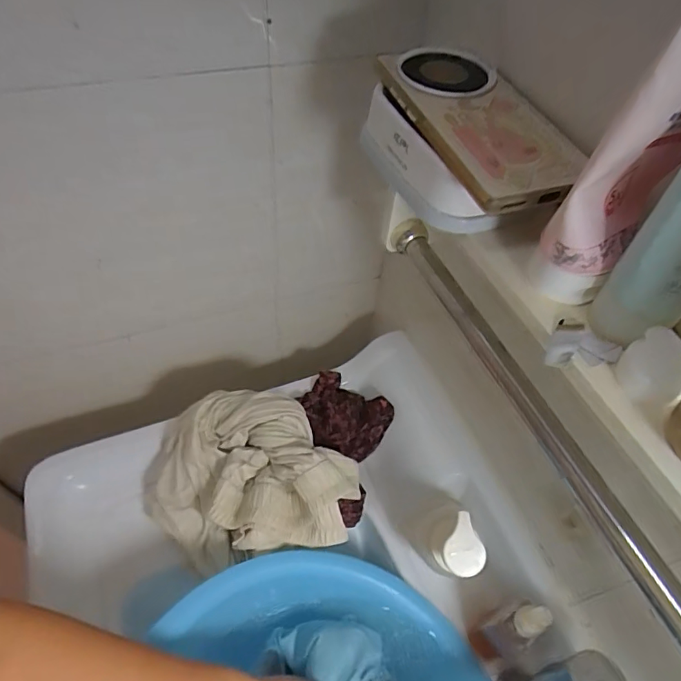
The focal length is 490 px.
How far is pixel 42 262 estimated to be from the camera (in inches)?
19.58

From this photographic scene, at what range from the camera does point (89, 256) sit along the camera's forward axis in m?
0.51

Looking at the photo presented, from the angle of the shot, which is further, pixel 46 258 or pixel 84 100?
pixel 46 258

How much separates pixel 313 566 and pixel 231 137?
16.86 inches

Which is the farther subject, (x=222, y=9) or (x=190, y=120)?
(x=190, y=120)

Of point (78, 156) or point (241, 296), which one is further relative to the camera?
point (241, 296)

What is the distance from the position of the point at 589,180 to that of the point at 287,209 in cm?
38.8

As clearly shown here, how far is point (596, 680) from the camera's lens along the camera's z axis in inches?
14.11

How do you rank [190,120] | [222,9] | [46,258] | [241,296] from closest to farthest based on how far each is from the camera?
1. [222,9]
2. [190,120]
3. [46,258]
4. [241,296]

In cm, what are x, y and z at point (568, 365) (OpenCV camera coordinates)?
(11.6, 1.3, 24.9)

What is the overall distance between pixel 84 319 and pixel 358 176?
35.3 cm

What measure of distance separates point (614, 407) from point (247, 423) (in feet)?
1.26

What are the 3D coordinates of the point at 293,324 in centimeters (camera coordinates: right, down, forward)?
(-6.7, -2.4, 70.7)

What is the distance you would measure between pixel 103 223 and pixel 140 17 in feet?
0.63

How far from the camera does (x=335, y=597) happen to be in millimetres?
506

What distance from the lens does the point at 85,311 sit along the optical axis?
0.56 metres

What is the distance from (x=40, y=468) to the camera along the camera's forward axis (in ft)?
1.79

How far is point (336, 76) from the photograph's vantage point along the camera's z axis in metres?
0.45

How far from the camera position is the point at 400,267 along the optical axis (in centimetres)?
67.6

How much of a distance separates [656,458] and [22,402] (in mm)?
691

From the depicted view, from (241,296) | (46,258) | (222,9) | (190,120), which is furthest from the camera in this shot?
(241,296)

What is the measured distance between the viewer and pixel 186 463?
0.55 meters

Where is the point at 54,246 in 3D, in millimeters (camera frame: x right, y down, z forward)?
(-283, -94, 487)
